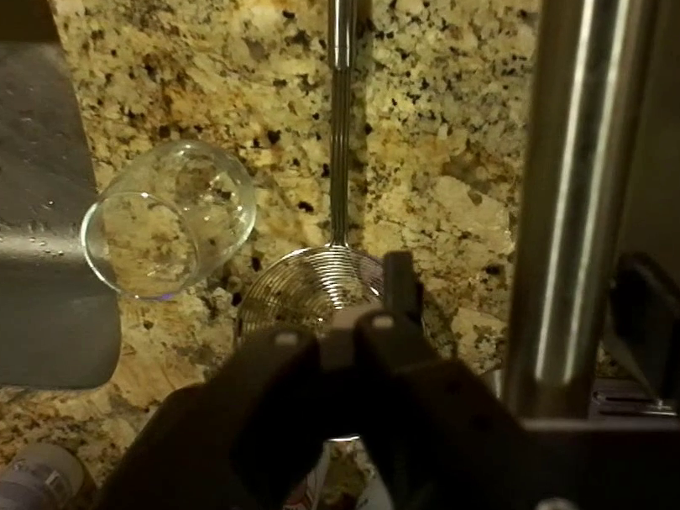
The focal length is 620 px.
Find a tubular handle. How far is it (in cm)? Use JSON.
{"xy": [593, 170], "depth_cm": 11.2}
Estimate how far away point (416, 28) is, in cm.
38.9
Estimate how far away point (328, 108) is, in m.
0.416
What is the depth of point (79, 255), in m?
0.757
